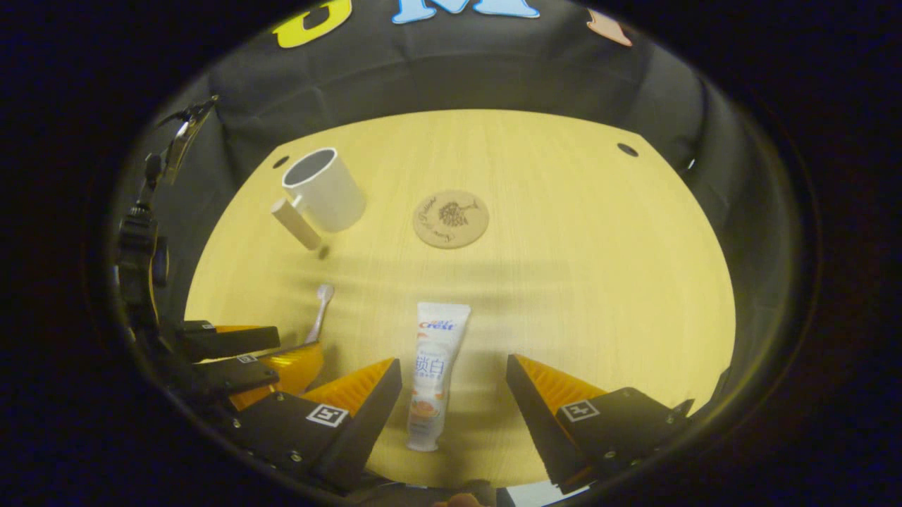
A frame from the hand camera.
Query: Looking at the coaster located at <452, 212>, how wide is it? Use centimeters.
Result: roughly 9.3 cm
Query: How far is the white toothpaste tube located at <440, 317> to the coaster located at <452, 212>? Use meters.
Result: roughly 0.150 m
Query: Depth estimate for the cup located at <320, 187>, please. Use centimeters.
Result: roughly 20.7 cm
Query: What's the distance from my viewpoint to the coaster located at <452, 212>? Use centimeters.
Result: roughly 27.9 cm
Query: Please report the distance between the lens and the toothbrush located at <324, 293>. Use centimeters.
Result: roughly 23.4 cm
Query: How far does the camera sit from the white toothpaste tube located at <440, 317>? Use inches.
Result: roughly 8.0 in
